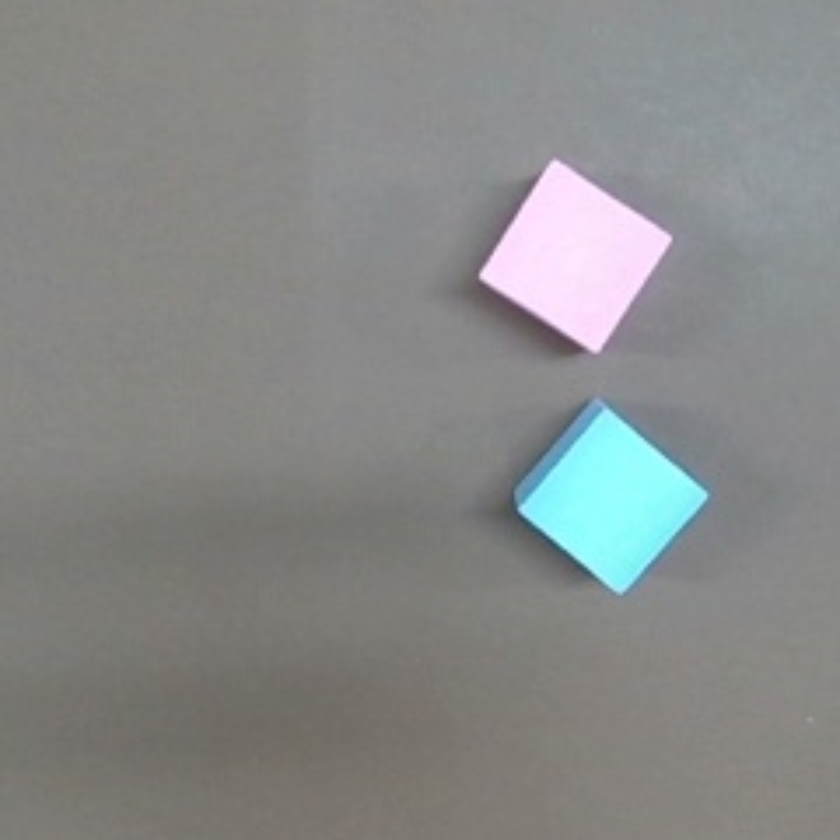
> Is a right pan the correct fix for the pink block at pixel <575, 257> being off-centre?
Yes
> Dragging the pink block at pixel <575, 257> to the right in the image: toward the centre or away from the centre?
Away from the centre
